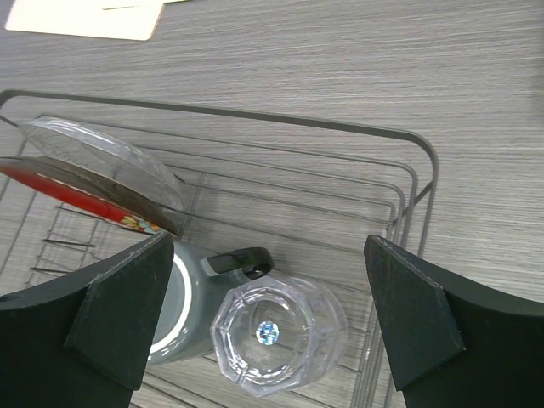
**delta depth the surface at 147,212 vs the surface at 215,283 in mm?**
37

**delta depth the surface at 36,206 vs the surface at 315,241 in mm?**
114

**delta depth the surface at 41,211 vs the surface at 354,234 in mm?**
115

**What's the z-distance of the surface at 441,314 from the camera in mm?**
82

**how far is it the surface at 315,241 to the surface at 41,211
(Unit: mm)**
351

